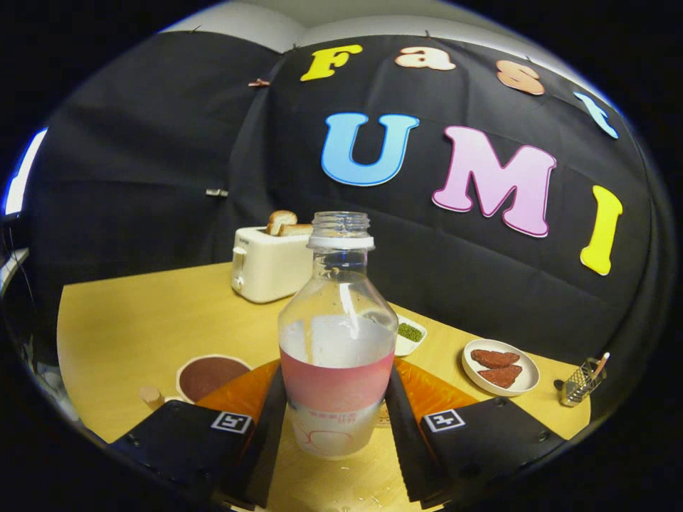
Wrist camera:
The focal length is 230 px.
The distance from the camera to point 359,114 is 67 cm.
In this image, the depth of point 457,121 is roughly 52 cm.
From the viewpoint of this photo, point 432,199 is 59 cm away.
